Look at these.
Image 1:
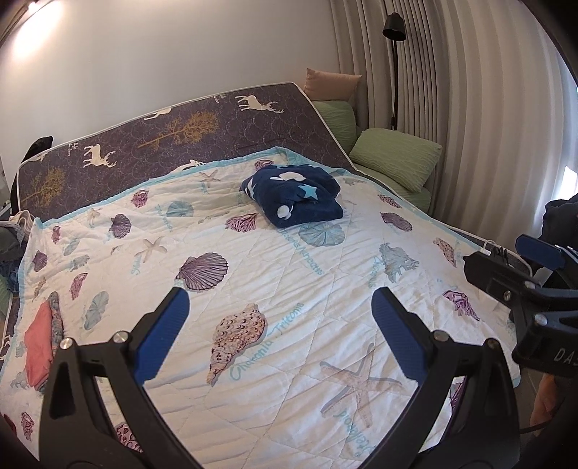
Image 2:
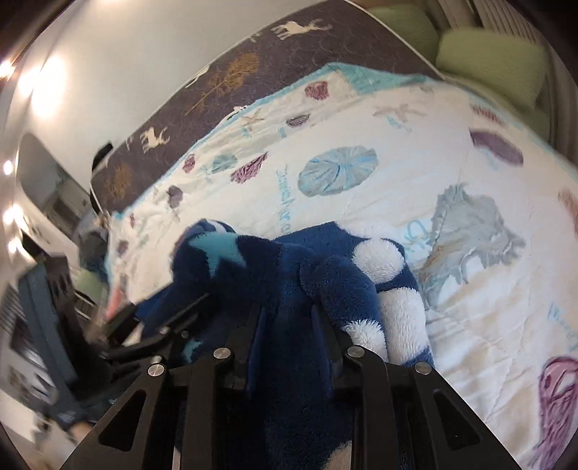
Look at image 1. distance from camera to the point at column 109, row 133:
88.6 cm
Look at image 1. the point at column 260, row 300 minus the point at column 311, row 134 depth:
-75.1 cm
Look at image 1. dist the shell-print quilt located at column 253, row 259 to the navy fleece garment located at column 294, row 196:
17.2 cm
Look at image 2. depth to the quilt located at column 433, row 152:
21.5 cm
